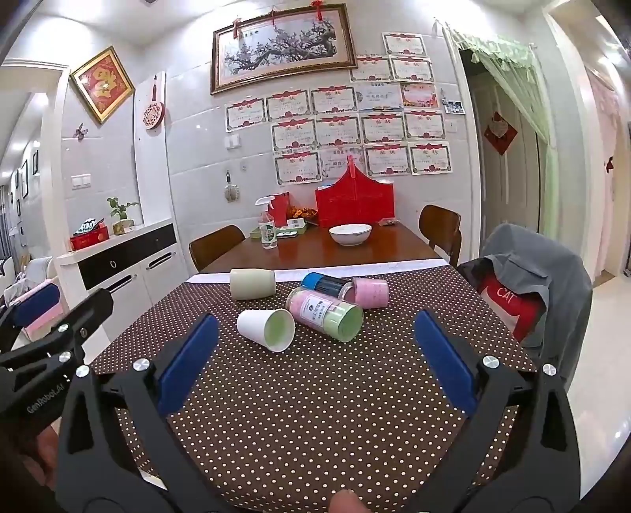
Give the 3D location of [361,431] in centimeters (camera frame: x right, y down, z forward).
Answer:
(5.1, 21.7, 21.6)

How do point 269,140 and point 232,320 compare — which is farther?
point 269,140

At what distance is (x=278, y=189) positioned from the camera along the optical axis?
1.475 metres

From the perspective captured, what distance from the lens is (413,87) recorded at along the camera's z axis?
1.202 metres

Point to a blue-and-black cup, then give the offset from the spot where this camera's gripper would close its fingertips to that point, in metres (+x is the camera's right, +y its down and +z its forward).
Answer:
(325, 284), offset (0.015, 0.046, 0.353)

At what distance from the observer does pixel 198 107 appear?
1.357 meters

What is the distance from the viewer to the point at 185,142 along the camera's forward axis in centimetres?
143.5

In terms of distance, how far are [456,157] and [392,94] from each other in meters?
0.561

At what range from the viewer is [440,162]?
4.346ft

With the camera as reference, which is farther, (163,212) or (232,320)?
(163,212)

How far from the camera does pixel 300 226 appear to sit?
130.2cm

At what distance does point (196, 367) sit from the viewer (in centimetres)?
8.4

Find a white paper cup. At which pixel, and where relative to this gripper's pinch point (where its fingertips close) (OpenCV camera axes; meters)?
(265, 329), offset (-0.082, 0.097, 0.226)

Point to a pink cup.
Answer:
(368, 291)

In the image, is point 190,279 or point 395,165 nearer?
point 190,279

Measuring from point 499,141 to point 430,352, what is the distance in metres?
2.513

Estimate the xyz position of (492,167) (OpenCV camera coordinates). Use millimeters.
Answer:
(1734, -756, 1864)

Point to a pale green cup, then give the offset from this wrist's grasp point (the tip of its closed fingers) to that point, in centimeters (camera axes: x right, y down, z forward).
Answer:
[252,283], offset (-15.3, 5.8, 42.4)

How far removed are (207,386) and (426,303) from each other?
442mm

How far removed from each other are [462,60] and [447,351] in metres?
2.003

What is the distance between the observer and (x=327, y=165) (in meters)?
1.408
